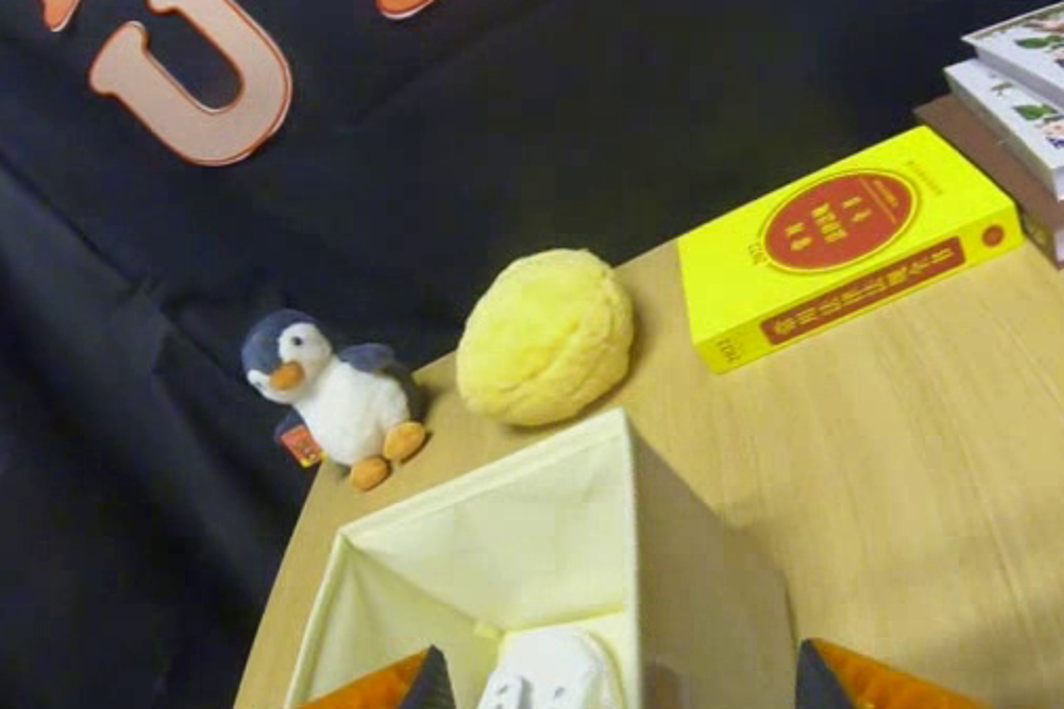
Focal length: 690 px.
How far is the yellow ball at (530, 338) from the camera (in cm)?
55.2
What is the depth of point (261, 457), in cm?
100.4
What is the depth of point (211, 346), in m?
0.956
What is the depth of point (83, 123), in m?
0.710
